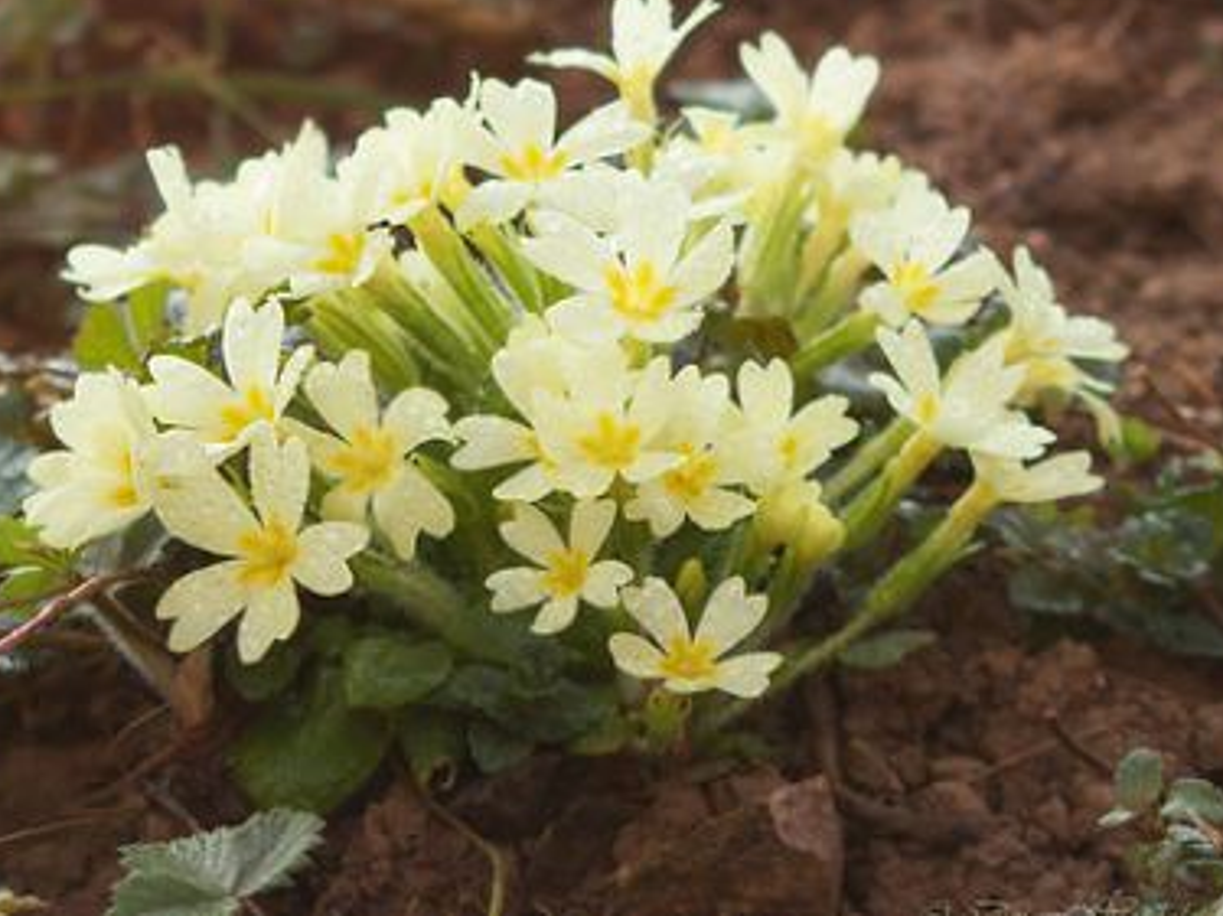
Query: How wide is the five-petaled flower at (252,549) from the gripper's point of view?
(a) 33 millimeters (b) 17 millimeters
Result: (a)
Query: Can u tell how long the plant rosette at (556,412) is
(a) 106 millimeters (b) 164 millimeters
Result: (b)
Query: How far does the five-petaled flower at (252,549) lie from the point of view of this shot?
(a) 237 millimeters (b) 445 millimeters (c) 126 millimeters
Result: (b)
